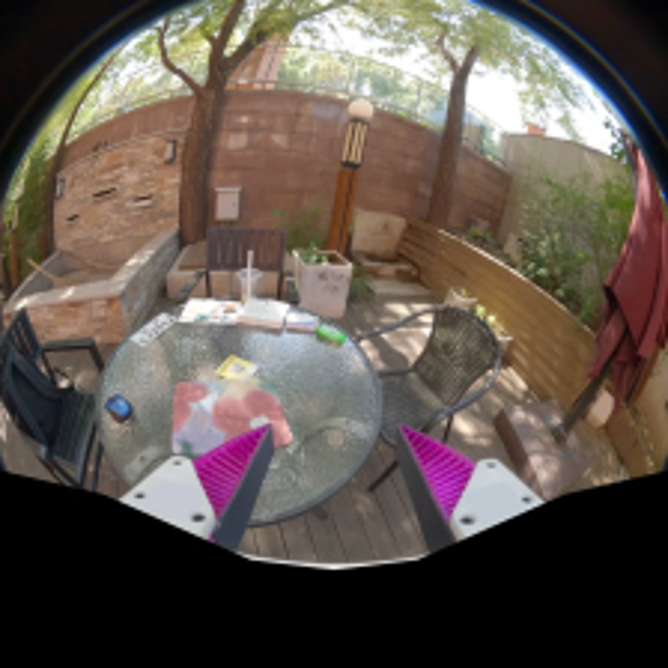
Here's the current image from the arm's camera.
Prompt: Estimate depth: the point at (484, 287). [metres]
Response: Estimated at 2.52 m.

Prompt: Find the depth of the point at (311, 541). [metres]
Response: It's roughly 0.84 m from the lens.

Prompt: By how much does the camera's distance to the brick wall at (269, 165) exceed its distance to the wooden fence at (532, 314)? [metres]
Response: Just about 0.92 m.

Prompt: Less than 3 m from the camera: is that where the white planter at (320, 281) is? (Y/N)
Response: Y

Prompt: From the camera, how far is the metal chair at (454, 353)? [metres]
Response: The metal chair at (454, 353) sits about 1.14 m away.

Prompt: Judging from the image, how far is the brick wall at (269, 165) from the metal chair at (454, 353)? [metres]
Response: That's roughly 3.24 m.

Prompt: Is distance camera to the point at (249, 353) smaller than 0.5 m? (Y/N)
Response: N

Prompt: What distance is the point at (356, 210) from the camera at? [metres]
Response: It's 3.47 m away.

